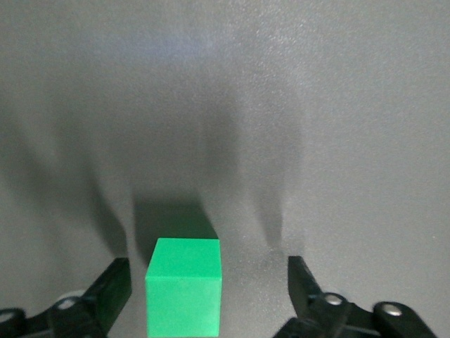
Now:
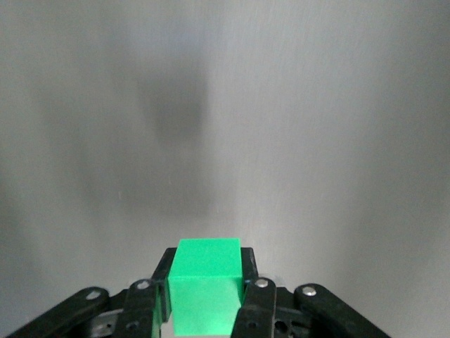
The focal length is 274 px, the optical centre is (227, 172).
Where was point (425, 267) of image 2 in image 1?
out of view
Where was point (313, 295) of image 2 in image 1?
on the gripper
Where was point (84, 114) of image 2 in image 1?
hidden
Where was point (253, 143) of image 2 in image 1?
[411, 276]
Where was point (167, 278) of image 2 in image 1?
on the gripper
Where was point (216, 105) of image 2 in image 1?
[367, 236]
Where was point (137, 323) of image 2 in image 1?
on the gripper
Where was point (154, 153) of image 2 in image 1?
[279, 300]
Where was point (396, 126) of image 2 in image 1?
out of view
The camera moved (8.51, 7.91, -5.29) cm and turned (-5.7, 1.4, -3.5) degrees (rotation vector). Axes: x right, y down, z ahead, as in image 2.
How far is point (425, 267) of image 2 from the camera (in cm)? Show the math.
In image 1: out of view, so can't triangulate
Depth ≈ 29.7 cm
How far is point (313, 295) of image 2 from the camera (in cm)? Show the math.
In image 1: it moves with the camera, so can't triangulate
Depth ≈ 10.6 cm
